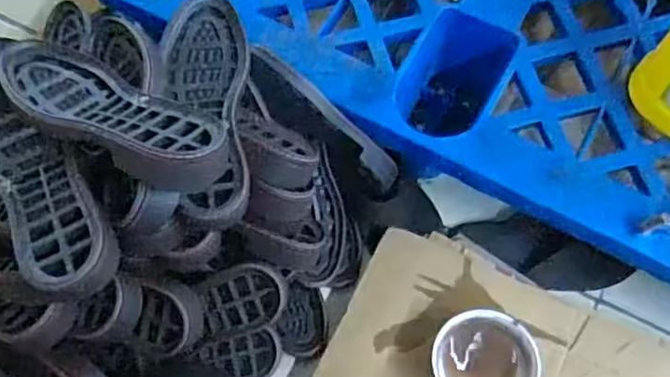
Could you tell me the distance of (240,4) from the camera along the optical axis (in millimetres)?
857

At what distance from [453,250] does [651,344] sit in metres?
0.246

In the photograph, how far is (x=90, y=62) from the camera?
2.057 feet

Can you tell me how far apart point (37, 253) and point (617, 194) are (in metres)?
0.620

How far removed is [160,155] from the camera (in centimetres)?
49.8

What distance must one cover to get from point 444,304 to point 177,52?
425 millimetres

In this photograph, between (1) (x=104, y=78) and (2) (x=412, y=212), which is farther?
(2) (x=412, y=212)

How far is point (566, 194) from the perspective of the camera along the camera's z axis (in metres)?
0.772

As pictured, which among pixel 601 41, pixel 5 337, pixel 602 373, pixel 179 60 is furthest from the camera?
pixel 601 41

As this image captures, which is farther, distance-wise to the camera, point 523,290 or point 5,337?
point 523,290

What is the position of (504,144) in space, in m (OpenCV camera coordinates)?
(0.202, -0.052, 0.792)

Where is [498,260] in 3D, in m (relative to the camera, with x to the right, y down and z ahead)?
(0.206, 0.092, 0.828)

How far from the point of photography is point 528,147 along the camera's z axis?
796 mm

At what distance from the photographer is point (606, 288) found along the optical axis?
859mm

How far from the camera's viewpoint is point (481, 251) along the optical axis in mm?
836

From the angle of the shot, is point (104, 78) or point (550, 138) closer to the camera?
point (104, 78)

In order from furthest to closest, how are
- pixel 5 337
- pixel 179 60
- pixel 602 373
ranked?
pixel 602 373, pixel 179 60, pixel 5 337

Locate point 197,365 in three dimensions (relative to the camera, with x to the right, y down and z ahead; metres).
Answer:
(-0.142, 0.182, 0.659)

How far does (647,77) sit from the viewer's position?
30.49 inches

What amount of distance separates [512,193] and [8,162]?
53.9 cm

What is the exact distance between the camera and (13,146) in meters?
0.577

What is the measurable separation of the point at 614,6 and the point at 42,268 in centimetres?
75.7

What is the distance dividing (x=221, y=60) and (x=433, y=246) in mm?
351
